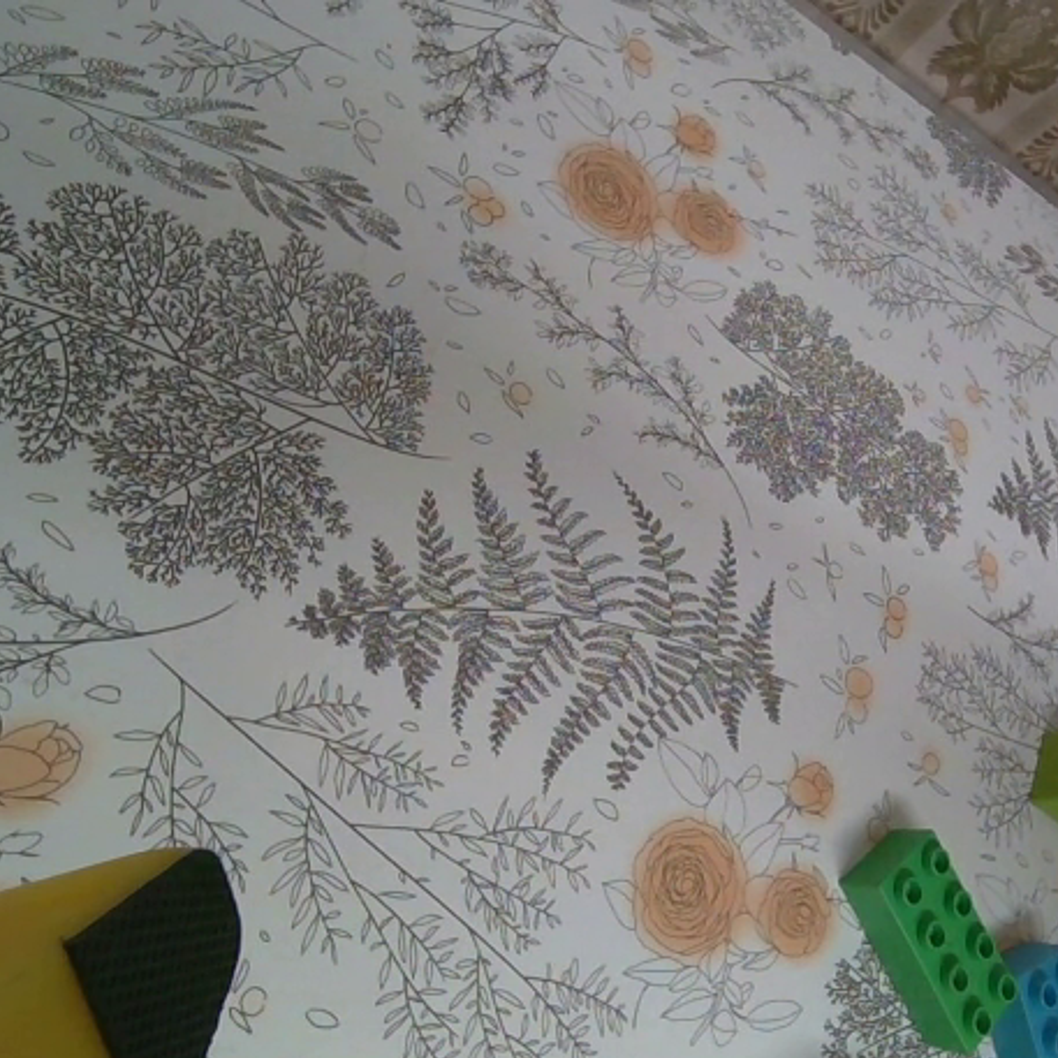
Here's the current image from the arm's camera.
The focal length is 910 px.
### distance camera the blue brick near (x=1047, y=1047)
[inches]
11.9 in

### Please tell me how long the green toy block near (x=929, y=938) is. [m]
0.068 m

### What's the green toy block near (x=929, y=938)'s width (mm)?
35 mm

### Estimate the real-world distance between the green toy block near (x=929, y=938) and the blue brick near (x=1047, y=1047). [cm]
6.4 cm

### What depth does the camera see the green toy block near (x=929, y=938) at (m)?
0.288 m

